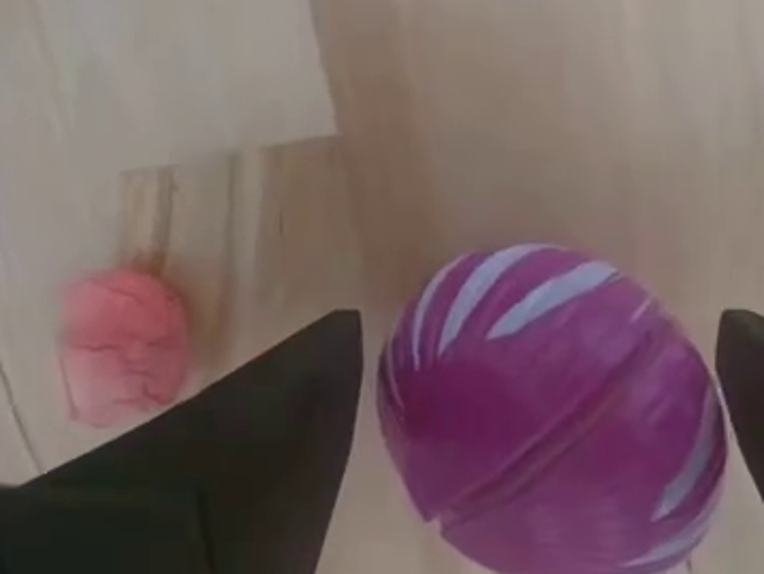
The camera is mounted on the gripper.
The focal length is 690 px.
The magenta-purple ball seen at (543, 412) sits 1.7 cm from the gripper's fingertips.
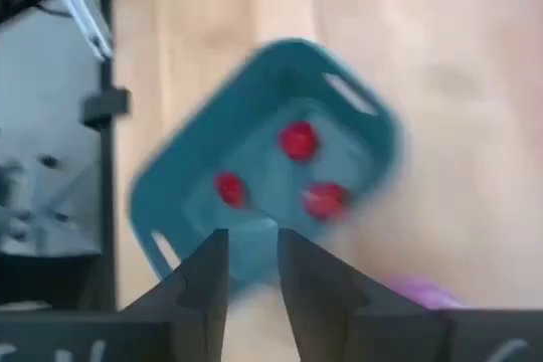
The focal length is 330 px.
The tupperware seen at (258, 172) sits 13.1 cm from the gripper's fingertips.
